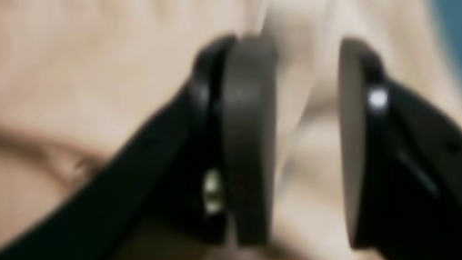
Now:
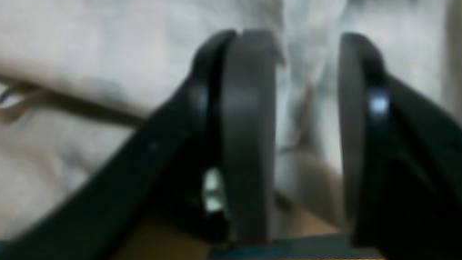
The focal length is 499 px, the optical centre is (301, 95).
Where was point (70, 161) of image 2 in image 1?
hidden
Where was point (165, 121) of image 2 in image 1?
on the gripper
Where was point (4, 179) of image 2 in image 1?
hidden
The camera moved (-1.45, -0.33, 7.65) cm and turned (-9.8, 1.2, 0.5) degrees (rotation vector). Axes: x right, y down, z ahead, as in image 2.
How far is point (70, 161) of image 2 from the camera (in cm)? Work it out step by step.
Match in image 1: hidden, so can't triangulate
Depth ~ 16.6 cm
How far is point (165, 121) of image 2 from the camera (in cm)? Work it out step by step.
Match in image 1: it moves with the camera, so can't triangulate
Depth ~ 8.7 cm
